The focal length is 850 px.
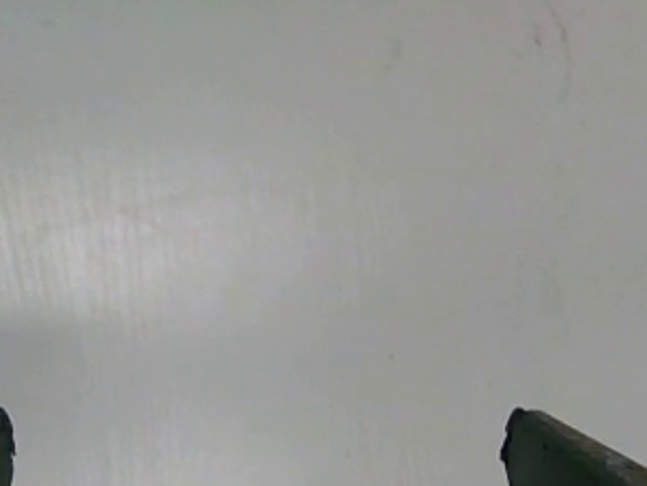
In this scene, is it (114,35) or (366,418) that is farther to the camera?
(366,418)

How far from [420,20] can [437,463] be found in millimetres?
189

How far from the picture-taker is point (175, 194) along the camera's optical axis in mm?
306

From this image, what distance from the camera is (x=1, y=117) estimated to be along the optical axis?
0.275m

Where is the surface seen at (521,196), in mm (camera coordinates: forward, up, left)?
(391, 20, -89)

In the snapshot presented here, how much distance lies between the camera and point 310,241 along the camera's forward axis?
336 mm

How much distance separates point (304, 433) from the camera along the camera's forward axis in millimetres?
335

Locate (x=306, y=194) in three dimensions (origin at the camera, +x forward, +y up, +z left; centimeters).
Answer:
(33.4, 1.8, 0.7)

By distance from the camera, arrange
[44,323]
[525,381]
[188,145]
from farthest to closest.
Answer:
[525,381], [188,145], [44,323]

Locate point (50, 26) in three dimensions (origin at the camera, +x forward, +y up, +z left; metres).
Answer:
(0.283, 0.072, 0.091)

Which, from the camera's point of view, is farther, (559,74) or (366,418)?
(559,74)

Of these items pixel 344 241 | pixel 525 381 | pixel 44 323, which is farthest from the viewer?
pixel 525 381

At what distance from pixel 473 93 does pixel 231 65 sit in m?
0.115

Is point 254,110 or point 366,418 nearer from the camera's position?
point 254,110

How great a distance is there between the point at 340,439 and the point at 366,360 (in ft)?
0.113

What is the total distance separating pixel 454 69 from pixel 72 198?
17.4cm

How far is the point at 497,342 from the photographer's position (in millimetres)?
386

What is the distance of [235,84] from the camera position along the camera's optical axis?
318mm

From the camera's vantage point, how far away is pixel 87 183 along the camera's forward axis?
0.289 metres

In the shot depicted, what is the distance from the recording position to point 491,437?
0.386m

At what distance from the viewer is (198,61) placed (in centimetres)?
31.1

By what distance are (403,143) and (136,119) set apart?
0.376 feet

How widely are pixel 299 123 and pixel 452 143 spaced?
0.075 m
